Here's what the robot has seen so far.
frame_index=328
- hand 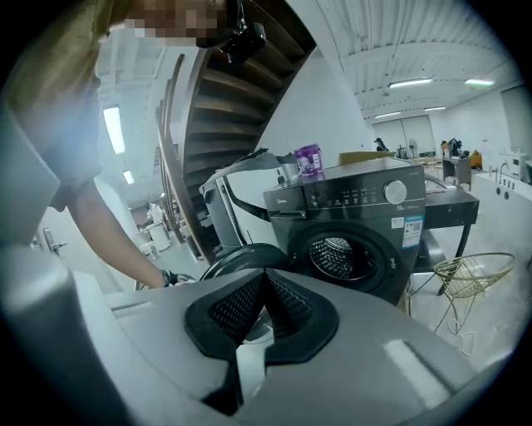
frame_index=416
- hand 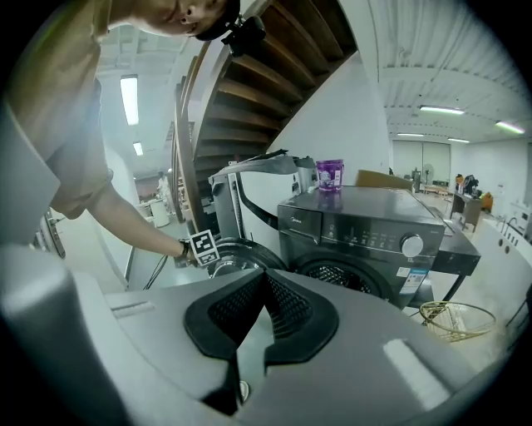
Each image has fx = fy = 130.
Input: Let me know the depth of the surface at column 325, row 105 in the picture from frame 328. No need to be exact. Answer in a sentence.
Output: The distance from the camera to the surface at column 325, row 105 in the picture from frame 328 is 4 ft.
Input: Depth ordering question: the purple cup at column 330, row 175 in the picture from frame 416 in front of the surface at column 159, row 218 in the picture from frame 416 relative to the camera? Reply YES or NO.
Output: YES.
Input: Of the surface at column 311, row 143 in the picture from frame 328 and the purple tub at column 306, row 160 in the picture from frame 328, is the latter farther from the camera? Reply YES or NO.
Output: NO.
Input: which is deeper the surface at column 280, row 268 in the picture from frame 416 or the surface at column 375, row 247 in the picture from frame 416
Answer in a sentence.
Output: Comparing how far the surface at column 280, row 268 in the picture from frame 416 and the surface at column 375, row 247 in the picture from frame 416 are from the camera, the farther is the surface at column 280, row 268 in the picture from frame 416.
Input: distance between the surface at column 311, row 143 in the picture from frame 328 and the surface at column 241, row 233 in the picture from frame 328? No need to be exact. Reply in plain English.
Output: Straight-line distance, the surface at column 311, row 143 in the picture from frame 328 to the surface at column 241, row 233 in the picture from frame 328: 5 ft.
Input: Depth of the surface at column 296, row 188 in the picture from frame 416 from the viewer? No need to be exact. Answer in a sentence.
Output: The camera sees the surface at column 296, row 188 in the picture from frame 416 at a depth of 3 ft.
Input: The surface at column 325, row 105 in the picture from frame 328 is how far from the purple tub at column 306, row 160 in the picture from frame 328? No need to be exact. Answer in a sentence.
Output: The real-world distance between the purple tub at column 306, row 160 in the picture from frame 328 and the surface at column 325, row 105 in the picture from frame 328 is approximately 4 ft.
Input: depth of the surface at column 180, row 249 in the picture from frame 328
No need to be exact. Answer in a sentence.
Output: The depth of the surface at column 180, row 249 in the picture from frame 328 is 9 ft.
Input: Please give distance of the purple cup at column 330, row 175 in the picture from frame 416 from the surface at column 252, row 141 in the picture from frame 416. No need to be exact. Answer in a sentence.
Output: A string stretched from the purple cup at column 330, row 175 in the picture from frame 416 to the surface at column 252, row 141 in the picture from frame 416 would measure 5 ft.
